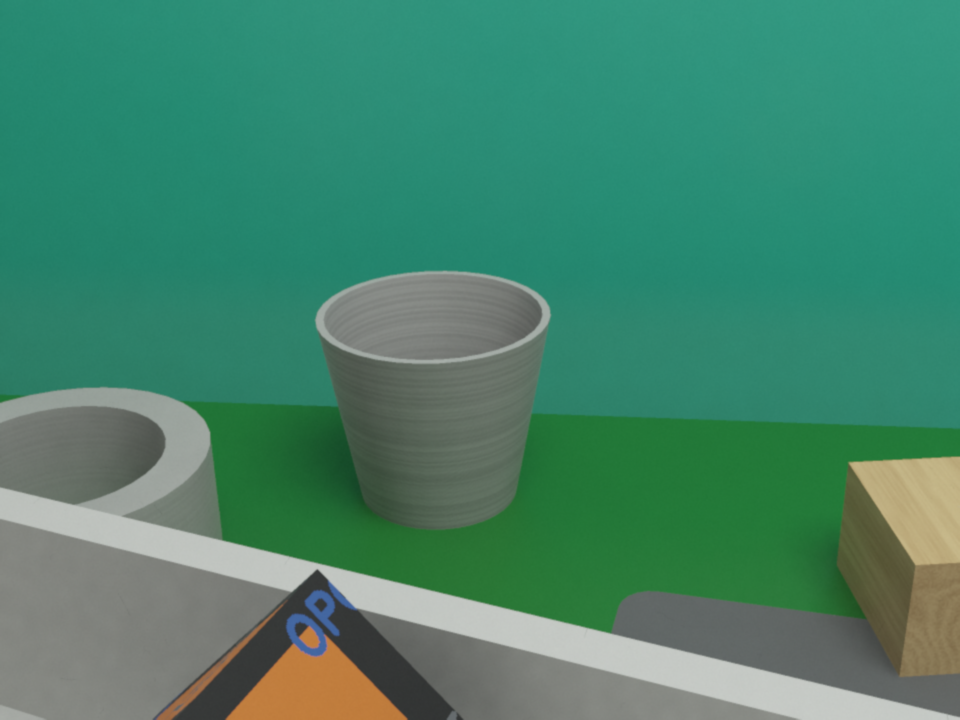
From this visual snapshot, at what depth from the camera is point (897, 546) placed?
1.370 ft

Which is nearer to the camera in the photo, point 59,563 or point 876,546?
point 59,563

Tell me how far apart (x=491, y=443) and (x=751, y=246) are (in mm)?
226

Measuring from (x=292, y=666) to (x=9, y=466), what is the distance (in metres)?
0.26

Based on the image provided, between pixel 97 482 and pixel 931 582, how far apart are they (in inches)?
12.19

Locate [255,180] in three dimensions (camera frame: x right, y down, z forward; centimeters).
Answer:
(-11.4, -9.1, 66.8)

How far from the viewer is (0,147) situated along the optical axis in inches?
26.61

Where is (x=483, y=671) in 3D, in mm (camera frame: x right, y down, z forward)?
(1, 77, 325)

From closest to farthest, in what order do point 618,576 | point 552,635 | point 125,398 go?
point 552,635
point 618,576
point 125,398

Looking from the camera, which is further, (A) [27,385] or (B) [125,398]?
(A) [27,385]

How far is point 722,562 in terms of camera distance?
0.48 m

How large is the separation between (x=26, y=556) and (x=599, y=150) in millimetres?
360

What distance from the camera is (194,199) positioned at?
676 mm

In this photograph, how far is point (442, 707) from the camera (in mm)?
294

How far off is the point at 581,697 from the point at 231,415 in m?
0.32

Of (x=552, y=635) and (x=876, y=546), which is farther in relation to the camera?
(x=876, y=546)

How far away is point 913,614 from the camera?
1.349 feet

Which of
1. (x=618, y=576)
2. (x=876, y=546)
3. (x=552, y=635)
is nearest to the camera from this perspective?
(x=552, y=635)

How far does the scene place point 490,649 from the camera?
0.32 meters

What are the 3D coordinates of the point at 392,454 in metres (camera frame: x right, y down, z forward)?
(-0.033, 0.035, 0.489)

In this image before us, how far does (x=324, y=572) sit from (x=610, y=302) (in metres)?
0.35

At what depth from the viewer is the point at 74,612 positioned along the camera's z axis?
1.246 ft

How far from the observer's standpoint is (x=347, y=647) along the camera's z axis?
11.32 inches
